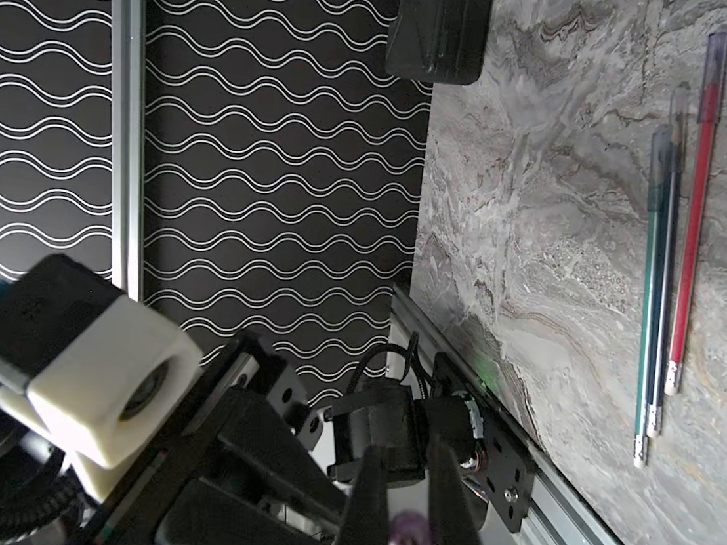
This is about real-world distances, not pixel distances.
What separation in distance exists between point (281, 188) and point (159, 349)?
53.7 cm

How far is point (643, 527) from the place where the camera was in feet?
0.89

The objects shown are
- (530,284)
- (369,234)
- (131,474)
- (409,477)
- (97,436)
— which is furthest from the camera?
(369,234)

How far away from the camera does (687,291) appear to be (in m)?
0.23

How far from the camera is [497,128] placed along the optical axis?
43.2 centimetres

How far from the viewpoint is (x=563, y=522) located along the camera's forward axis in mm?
341

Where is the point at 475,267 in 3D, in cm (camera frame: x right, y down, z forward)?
(12.5, -0.7, 47.6)

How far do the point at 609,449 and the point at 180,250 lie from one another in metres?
0.57

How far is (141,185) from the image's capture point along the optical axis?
0.60 m

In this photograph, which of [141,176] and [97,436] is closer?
[97,436]

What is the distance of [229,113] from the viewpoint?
61.3 cm

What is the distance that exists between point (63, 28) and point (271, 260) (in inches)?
14.16

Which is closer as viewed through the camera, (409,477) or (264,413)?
(264,413)

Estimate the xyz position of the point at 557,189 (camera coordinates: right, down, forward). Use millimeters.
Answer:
(160, -64, 341)

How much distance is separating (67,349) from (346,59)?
586 mm

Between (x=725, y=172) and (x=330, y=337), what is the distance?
0.61 metres

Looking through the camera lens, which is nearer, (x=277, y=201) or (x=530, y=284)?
(x=530, y=284)

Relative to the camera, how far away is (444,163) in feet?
1.83

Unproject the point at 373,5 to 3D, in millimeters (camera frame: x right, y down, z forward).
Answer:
(15, -365, 612)

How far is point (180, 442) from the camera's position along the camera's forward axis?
18.1cm

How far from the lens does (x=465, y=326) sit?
0.50 metres

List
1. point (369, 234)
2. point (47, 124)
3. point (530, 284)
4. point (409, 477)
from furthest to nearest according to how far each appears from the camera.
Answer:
1. point (369, 234)
2. point (47, 124)
3. point (409, 477)
4. point (530, 284)

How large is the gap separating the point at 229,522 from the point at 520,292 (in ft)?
0.99
